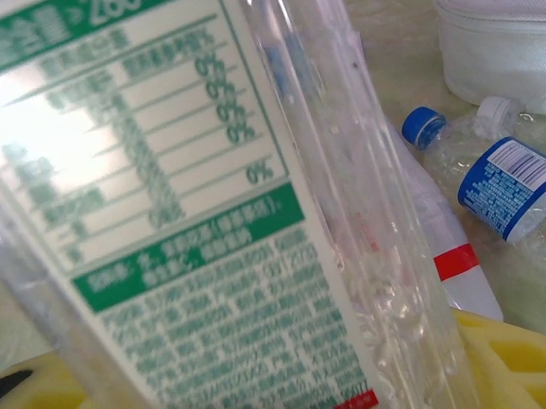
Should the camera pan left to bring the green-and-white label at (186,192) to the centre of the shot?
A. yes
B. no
A.
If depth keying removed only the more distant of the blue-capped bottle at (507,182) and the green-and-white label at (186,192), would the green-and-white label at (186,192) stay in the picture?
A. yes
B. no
A.
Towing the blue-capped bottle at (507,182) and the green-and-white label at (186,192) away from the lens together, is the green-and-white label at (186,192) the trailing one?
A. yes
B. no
A.
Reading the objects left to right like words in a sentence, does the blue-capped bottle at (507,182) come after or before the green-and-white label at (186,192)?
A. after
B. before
A.
